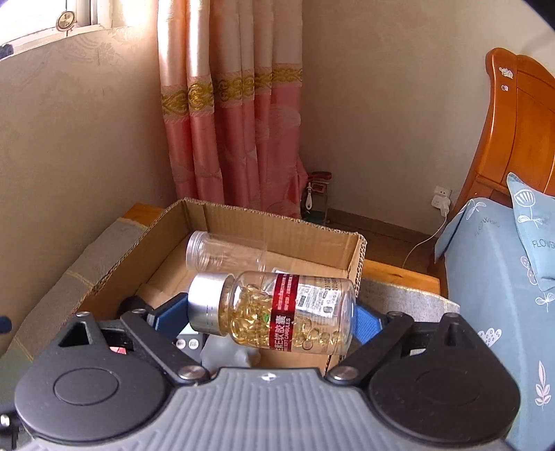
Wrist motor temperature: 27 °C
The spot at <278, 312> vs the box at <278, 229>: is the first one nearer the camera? yes
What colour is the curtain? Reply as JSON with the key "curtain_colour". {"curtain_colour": "pink"}
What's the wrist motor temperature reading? 27 °C
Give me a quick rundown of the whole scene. A black two-fingered gripper is holding a clear container on its side above an open brown box with more items inside. Behind it are a beige wall and a pink curtain with patterned bands. On the right there's a curved wooden headboard and light blue bedding.
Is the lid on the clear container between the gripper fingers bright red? No, the lid is blue.
